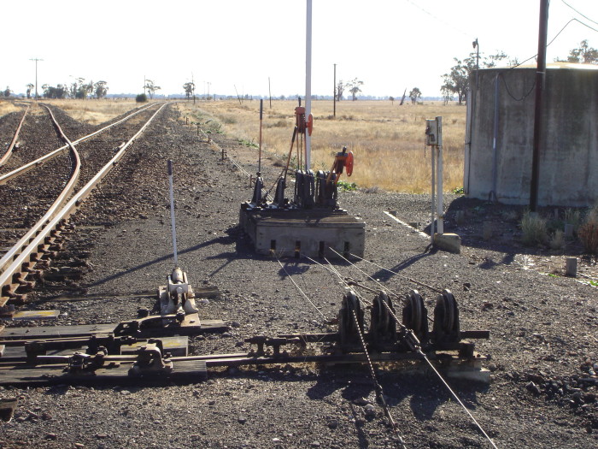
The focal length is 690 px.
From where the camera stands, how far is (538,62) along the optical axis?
47.2 ft

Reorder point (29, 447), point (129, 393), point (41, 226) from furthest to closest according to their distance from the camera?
point (41, 226) > point (129, 393) > point (29, 447)

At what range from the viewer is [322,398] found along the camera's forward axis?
4434mm

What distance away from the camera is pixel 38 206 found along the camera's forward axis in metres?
12.7

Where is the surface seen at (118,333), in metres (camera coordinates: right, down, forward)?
(-1.46, 0.88, 5.60)

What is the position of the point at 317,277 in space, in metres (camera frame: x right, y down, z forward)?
(0.21, 0.60, 7.84)

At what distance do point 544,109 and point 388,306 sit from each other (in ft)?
40.5

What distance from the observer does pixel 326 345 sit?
542 cm

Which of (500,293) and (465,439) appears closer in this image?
(465,439)

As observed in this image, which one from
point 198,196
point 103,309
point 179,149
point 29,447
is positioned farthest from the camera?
point 179,149

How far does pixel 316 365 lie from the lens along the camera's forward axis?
16.5ft

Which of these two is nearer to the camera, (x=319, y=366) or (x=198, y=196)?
(x=319, y=366)

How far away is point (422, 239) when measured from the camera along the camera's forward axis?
11.0 m

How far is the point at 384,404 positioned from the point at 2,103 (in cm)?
8267

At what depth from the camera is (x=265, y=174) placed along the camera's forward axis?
64.4 ft

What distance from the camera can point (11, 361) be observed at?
5.02 metres

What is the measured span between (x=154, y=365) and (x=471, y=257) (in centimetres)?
674

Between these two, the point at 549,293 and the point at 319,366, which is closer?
the point at 319,366

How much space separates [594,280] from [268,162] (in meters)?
15.1

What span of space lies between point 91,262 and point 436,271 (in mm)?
4195

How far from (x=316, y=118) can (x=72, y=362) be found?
226 feet

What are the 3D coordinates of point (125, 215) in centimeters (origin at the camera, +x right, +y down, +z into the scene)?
(-298, -15, 1184)

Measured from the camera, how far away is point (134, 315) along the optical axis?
20.5 ft
